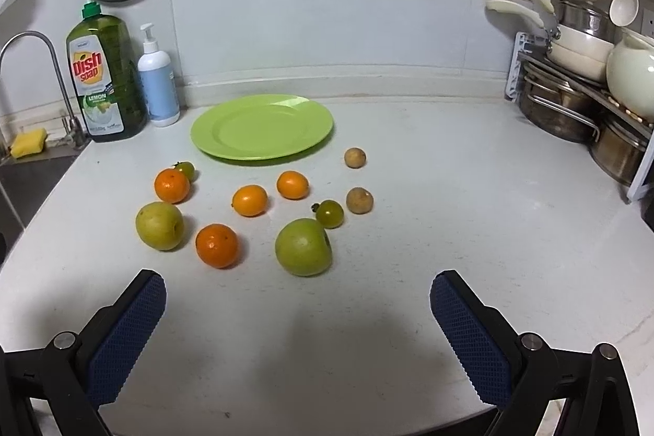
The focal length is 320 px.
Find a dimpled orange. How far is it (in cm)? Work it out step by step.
Pixel: (217, 245)
Edge pixels: (210, 224), (225, 269)
Span in pixels = √((225 − 210)² + (269 − 224)²) = 47 px
Physical span ≈ 4.2 cm
Distance = focal length × physical span ÷ span in pixels = 320 × 4.2 ÷ 47 = 28.6 cm
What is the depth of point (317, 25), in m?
0.555
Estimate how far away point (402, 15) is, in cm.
54.8
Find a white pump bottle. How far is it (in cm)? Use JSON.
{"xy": [158, 83], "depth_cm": 50.0}
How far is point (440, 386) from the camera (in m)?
0.185
